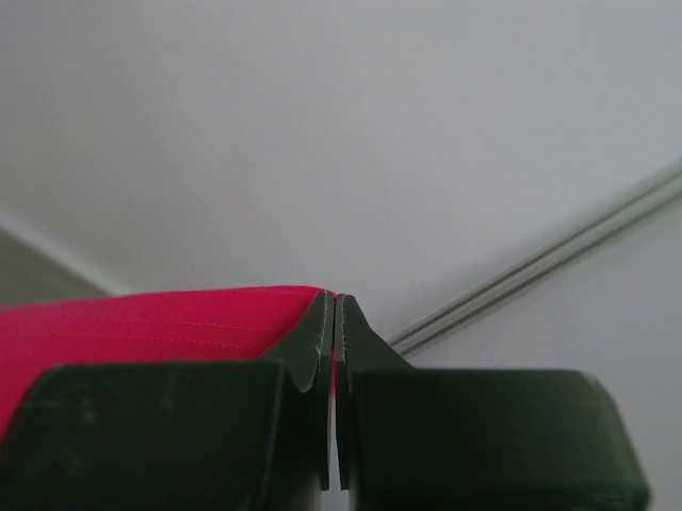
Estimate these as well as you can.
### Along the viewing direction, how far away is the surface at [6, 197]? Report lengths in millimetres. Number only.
567

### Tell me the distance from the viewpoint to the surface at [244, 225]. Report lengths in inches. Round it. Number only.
22

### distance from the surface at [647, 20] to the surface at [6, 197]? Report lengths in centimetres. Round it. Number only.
80

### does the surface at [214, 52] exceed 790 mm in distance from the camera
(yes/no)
No

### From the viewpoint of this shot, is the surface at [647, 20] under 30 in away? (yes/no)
Yes

